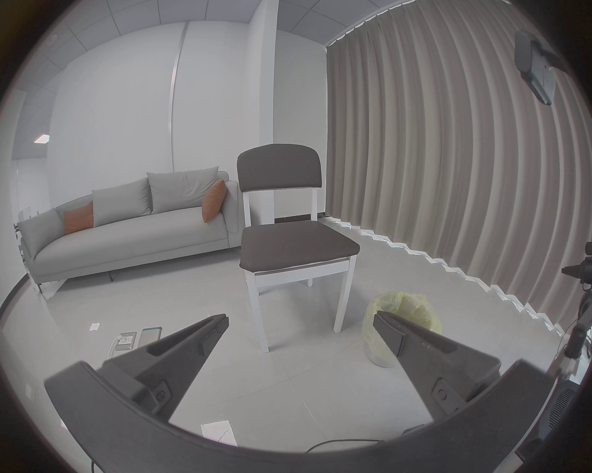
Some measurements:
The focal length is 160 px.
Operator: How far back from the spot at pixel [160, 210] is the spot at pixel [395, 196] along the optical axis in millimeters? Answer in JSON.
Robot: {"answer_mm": 259}
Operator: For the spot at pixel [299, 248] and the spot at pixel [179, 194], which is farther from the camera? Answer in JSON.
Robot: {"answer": "spot at pixel [179, 194]"}
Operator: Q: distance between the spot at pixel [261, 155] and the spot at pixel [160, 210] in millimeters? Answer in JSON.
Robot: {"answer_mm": 1328}
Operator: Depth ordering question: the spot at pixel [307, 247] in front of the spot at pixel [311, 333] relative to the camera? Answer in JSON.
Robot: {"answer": true}
